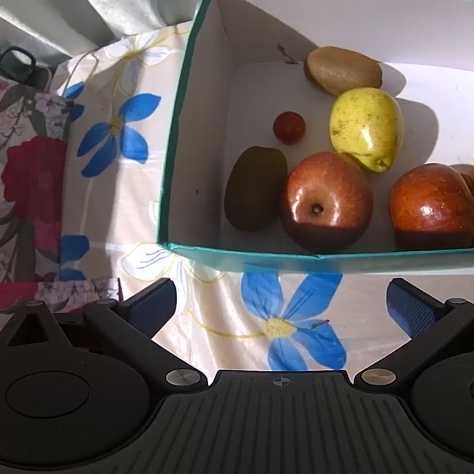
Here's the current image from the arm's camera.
Measure the width of the small red cherry tomato at <287, 127> from the image. Tell me briefly.
Something like 0.03 metres.

Compute the depth of the teal box in camera coordinates. Answer in a sentence.
The depth is 0.28 metres.

